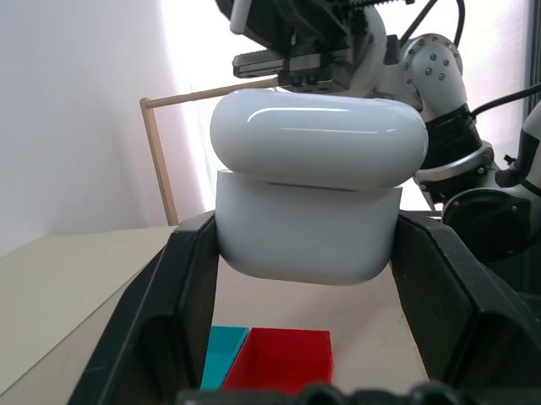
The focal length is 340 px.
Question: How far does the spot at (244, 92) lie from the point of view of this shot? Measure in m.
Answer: 0.078 m.

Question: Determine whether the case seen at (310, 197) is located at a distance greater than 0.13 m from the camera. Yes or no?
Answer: No.

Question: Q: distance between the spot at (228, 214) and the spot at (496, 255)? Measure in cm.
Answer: 29.1 cm.

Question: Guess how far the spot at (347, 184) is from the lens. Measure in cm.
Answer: 7.8 cm.

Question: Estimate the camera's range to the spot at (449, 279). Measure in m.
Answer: 0.064 m.

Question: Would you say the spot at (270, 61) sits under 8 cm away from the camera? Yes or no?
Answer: No.

